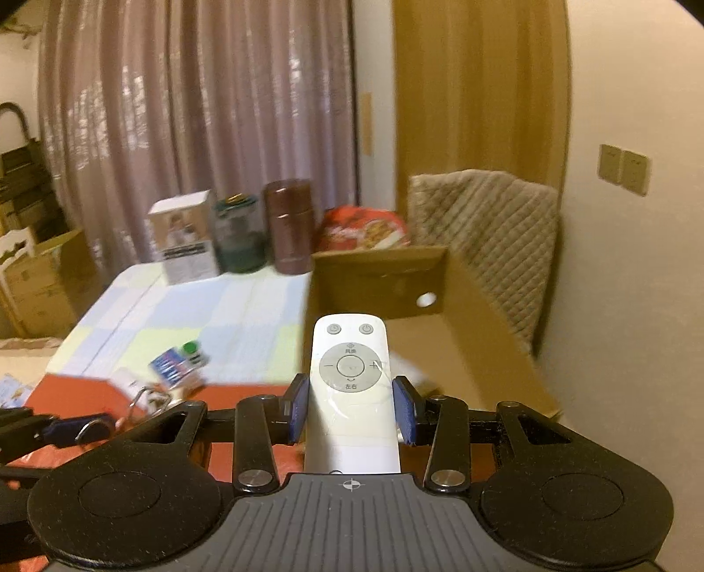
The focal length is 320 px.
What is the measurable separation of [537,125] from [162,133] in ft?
5.257

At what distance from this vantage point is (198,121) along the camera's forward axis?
4.145ft

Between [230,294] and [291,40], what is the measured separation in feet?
4.086

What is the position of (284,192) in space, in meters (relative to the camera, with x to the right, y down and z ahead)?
(-0.132, -0.225, 0.627)

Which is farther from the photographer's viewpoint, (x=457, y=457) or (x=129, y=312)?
(x=129, y=312)

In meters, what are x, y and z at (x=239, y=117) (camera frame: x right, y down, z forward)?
(-0.533, -0.898, 1.339)

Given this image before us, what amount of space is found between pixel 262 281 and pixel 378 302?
0.932 ft

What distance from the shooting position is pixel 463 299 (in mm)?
453

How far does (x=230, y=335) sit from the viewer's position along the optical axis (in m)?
0.541

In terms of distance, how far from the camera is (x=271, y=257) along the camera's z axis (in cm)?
78.4

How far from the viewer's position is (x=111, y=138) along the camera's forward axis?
48.72 inches

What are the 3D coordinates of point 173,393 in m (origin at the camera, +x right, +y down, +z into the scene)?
(-0.226, 0.113, 0.367)

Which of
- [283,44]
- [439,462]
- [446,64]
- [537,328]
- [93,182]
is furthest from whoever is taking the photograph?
[93,182]

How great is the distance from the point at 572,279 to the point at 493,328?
64.8cm

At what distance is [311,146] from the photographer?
4.630 ft

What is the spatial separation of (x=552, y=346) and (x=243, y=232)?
0.949 m

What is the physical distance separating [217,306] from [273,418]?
581 mm

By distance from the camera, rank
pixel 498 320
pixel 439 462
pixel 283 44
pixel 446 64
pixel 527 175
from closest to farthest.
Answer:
pixel 439 462
pixel 498 320
pixel 446 64
pixel 527 175
pixel 283 44

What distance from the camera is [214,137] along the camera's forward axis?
52.13 inches

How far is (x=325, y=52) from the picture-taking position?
119.9cm

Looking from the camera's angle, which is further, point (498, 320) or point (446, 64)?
point (446, 64)

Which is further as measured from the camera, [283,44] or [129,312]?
[283,44]

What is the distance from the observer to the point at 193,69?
1.124 metres
